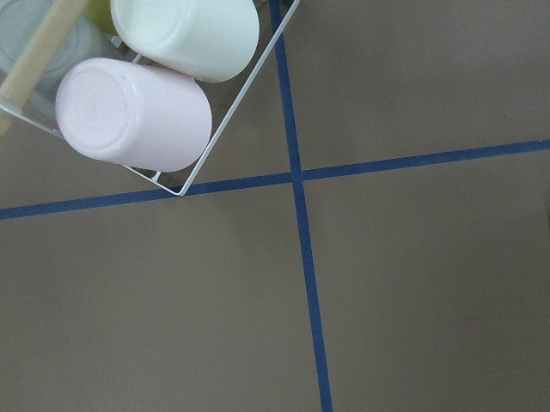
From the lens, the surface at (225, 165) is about 38.3 centimetres away.
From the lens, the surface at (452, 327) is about 37.3 centimetres away.
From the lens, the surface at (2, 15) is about 22.2 centimetres away.
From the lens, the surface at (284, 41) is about 38.8 centimetres away.
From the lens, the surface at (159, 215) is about 38.2 centimetres away.
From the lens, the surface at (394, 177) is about 38.1 centimetres away.
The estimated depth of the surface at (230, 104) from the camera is 38.5 centimetres.
